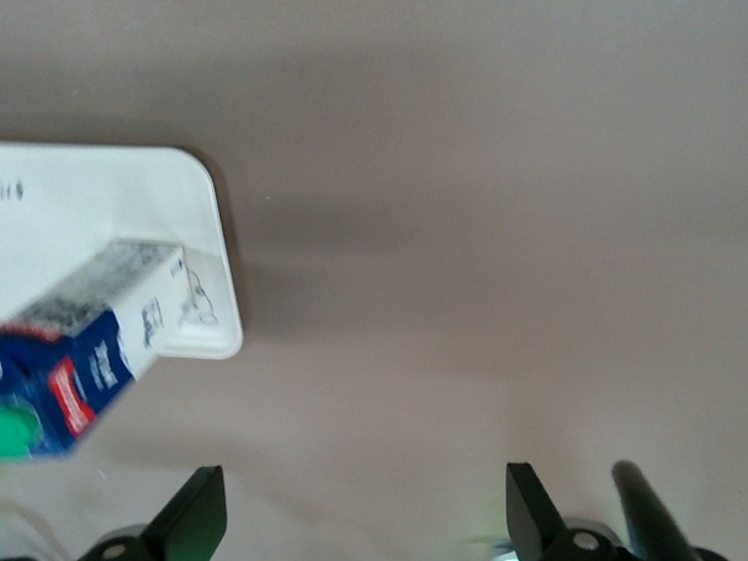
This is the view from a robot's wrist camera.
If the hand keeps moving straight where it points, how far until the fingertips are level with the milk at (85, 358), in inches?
6.9 inches
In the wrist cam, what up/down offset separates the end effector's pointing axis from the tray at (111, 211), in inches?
Up: 4.2 inches
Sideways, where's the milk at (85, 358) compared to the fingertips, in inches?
Left: 8.3 inches
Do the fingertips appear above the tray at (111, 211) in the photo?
No
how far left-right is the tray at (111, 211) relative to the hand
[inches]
Left: 9.9 inches
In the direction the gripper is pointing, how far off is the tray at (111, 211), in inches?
11.5 inches
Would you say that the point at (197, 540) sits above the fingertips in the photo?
No
